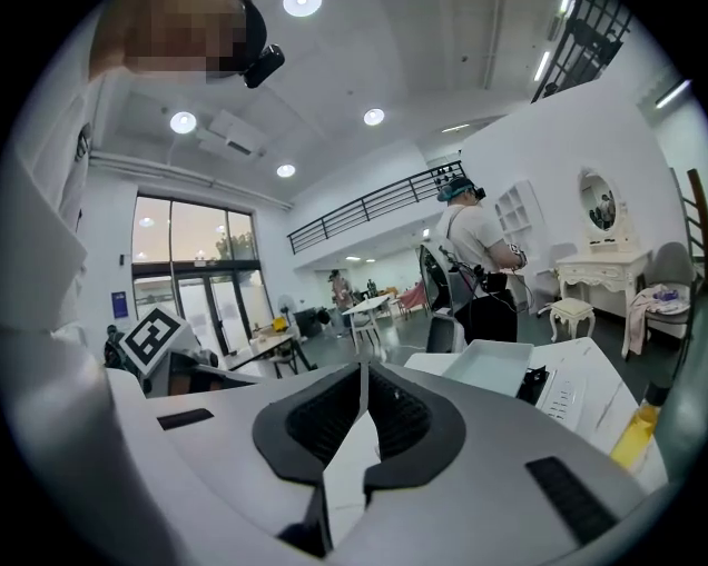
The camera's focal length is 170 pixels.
Depth check: is the pan at <491, 363> in front of the spot at <285, 169> from the camera's point of view?
[A] No
[B] Yes
=> B
Depth check: is the spot at <373, 350> in front of the spot at <381, 241> from the camera's point of view?
[A] No
[B] Yes
=> B
Depth check: is the spot at <228, 274> in front of the spot at <297, 284> from the camera's point of view?
[A] No
[B] Yes
=> B
Depth check: is the spot at <294, 191> in front of the spot at <464, 167> from the camera's point of view?
[A] No
[B] Yes
=> A
The spot at <294, 191> and the pan at <491, 363>: distance?
[A] 20 ft
[B] 9 ft
[C] 4 ft
=> A
Compute the norm of the vector from the spot at <285, 169> to the spot at <381, 241>.
[A] 11 ft
[B] 18 ft
=> A
